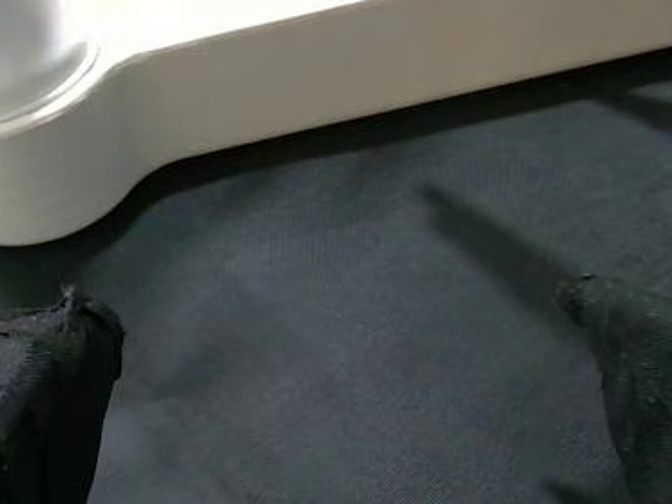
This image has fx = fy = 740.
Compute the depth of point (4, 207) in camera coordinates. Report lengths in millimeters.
173mm.
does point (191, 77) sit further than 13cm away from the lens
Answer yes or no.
Yes.
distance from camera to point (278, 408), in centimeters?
15.4cm from the camera.
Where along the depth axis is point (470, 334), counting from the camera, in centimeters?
Somewhere near 16.4cm.
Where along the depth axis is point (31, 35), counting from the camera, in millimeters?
I'd estimate 154mm.
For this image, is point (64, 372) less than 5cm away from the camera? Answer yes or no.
No.
